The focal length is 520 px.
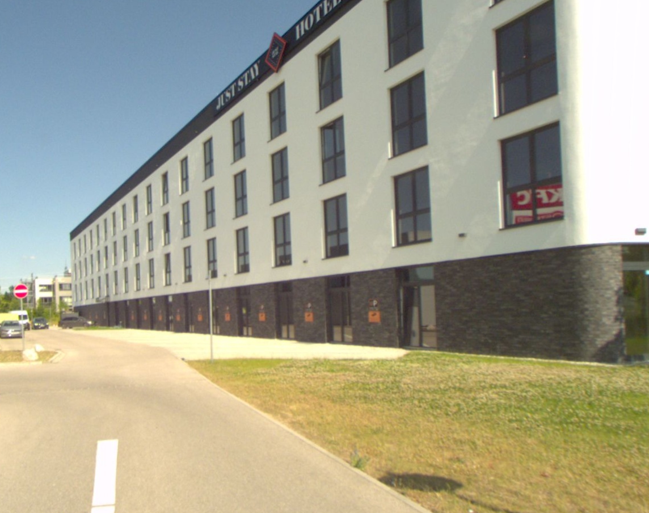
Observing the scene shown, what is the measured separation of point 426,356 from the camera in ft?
57.3

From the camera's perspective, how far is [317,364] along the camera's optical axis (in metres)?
15.6

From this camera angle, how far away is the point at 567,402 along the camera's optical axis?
8943 mm

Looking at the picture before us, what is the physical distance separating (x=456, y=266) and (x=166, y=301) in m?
27.1

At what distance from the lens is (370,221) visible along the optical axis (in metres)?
20.7

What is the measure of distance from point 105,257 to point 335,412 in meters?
54.2

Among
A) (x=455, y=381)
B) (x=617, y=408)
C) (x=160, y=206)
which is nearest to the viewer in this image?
(x=617, y=408)

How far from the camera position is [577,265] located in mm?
14847

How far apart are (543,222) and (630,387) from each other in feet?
20.2

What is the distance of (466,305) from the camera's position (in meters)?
17.3

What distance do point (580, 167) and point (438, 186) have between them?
13.9 feet

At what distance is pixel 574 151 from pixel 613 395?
720 centimetres

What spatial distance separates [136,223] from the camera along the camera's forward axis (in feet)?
150

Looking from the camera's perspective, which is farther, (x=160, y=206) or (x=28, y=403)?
(x=160, y=206)

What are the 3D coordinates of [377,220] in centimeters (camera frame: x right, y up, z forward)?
(166, 127, 2040)

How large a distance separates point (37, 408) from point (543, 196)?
1399cm

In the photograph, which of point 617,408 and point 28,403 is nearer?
point 617,408

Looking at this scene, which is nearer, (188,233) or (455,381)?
(455,381)

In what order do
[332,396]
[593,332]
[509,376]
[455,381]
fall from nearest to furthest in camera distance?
[332,396] < [455,381] < [509,376] < [593,332]

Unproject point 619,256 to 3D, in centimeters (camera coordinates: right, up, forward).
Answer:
(658, -11, 1459)

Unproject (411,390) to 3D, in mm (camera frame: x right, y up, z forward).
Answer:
(1463, -2489, 10117)

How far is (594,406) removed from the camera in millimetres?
8805

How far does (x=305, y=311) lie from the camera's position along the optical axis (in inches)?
941
